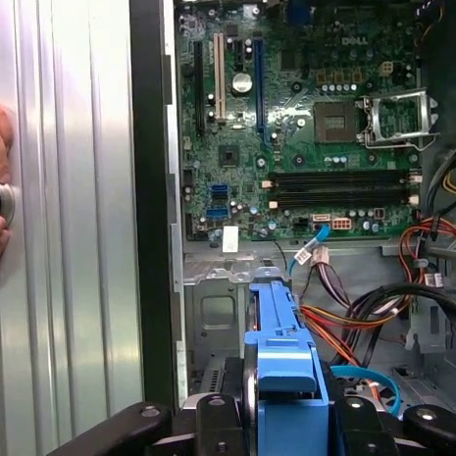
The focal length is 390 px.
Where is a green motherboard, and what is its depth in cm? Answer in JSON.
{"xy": [277, 164], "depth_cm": 39.7}
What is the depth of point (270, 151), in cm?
39.6
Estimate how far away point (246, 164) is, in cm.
39.6
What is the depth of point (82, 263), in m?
0.418
